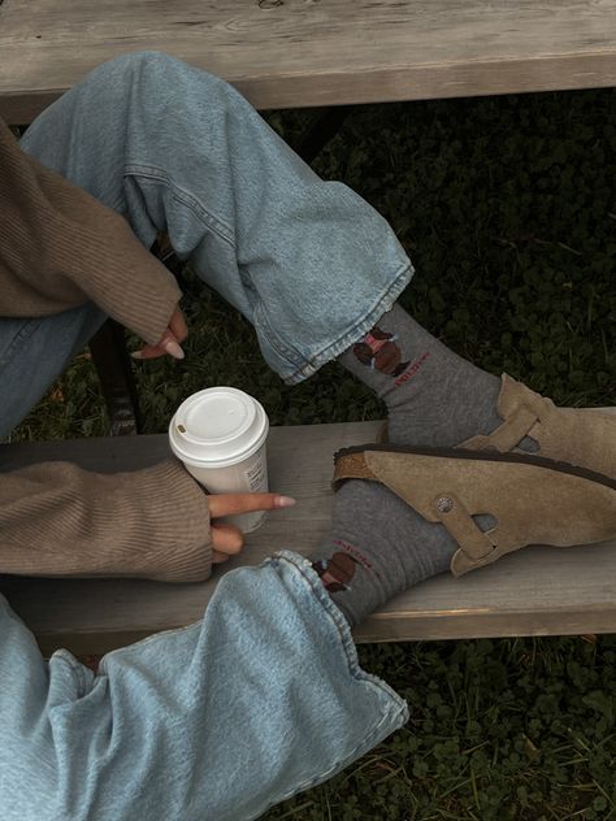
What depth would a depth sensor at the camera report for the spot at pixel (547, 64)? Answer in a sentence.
Along the camera's viewing axis, the spot at pixel (547, 64) is 5.2ft out.
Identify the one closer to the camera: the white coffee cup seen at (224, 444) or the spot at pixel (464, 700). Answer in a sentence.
Of the white coffee cup seen at (224, 444) and the spot at pixel (464, 700), the lower depth value goes to the white coffee cup seen at (224, 444).
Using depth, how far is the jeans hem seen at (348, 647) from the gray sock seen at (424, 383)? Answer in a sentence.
The real-world distance between the jeans hem seen at (348, 647) and the gray sock seen at (424, 383) is approximately 0.8ft.
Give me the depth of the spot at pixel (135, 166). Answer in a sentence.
Along the camera's viewing axis, the spot at pixel (135, 166) is 5.1ft out.
